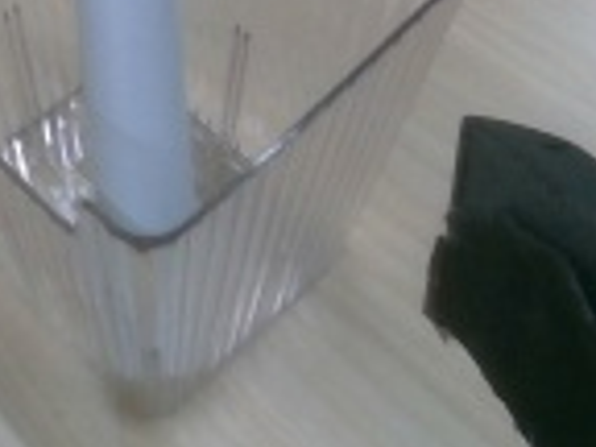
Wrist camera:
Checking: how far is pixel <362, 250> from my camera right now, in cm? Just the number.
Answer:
27.1
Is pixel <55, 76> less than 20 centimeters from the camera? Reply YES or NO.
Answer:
NO
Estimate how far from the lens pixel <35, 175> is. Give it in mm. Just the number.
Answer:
268
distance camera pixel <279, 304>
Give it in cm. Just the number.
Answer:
24.7
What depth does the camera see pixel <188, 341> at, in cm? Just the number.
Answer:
19.8
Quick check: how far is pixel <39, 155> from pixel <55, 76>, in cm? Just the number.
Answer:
2.5
